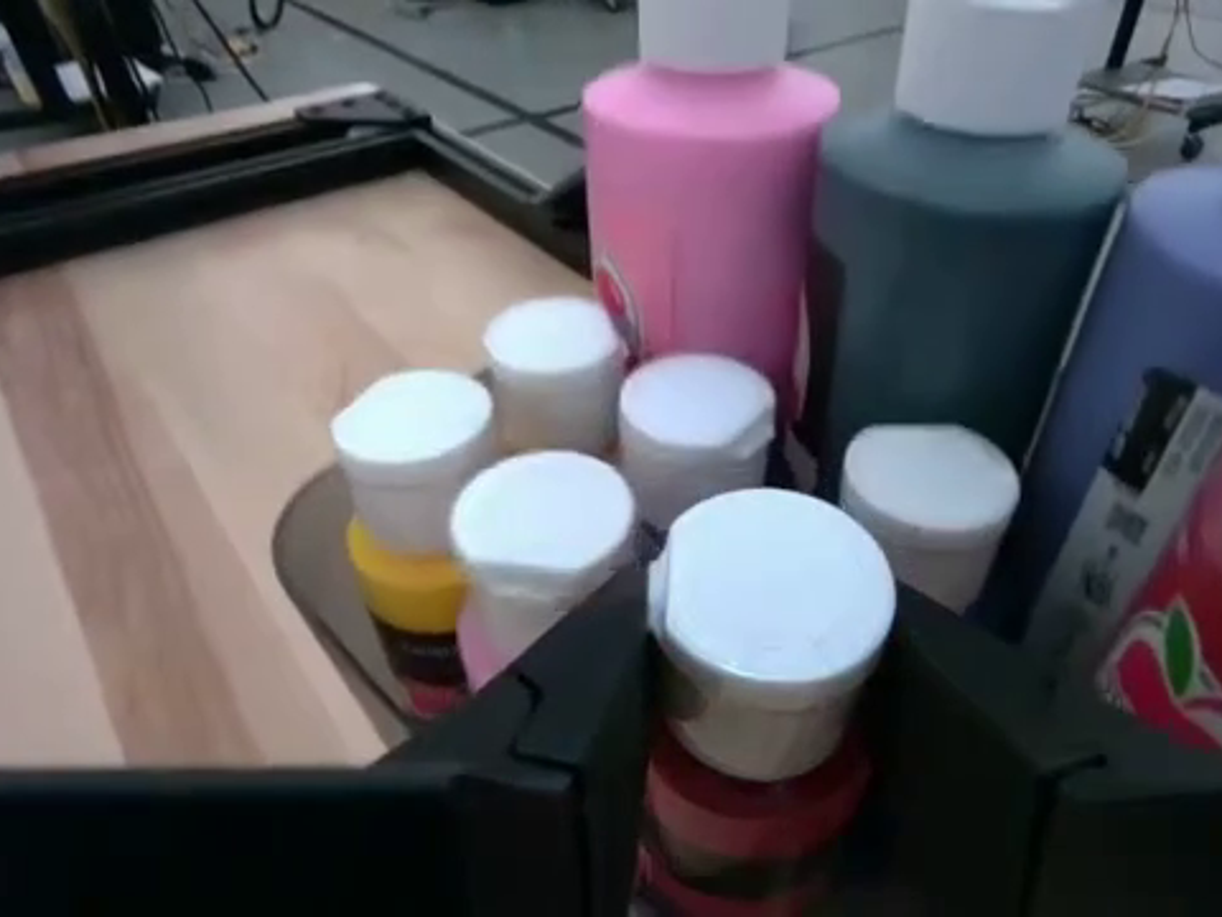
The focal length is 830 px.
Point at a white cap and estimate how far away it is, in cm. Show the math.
Position in the image: (994, 52)
Endpoints: (899, 68), (1080, 68)
Size in the image = 1080 − 899 = 181 px
Physical size ≈ 2.6 cm
Depth = focal length × physical size ÷ size in the image = 830 × 2.6 ÷ 181 = 11.9 cm
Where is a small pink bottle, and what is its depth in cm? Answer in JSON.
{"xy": [706, 115], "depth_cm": 14.4}
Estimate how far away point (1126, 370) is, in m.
0.12
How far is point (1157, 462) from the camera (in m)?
0.12
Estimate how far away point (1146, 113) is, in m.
2.78
